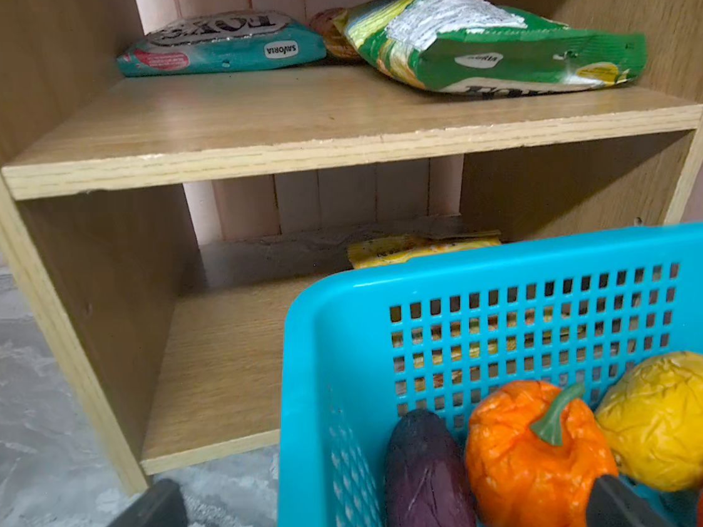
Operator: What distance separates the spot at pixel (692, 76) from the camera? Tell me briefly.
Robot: Looks like 193 millimeters.
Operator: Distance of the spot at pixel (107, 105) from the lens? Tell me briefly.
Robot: Looks like 221 millimeters.
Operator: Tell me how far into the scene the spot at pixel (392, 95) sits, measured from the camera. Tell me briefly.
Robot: Looks like 229 millimeters.
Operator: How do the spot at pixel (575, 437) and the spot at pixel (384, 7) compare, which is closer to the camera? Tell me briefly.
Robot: I'd say the spot at pixel (575, 437).
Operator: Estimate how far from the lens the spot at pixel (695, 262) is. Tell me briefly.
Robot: I'd say 203 millimeters.
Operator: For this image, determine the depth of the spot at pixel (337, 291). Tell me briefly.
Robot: Close to 188 millimeters.
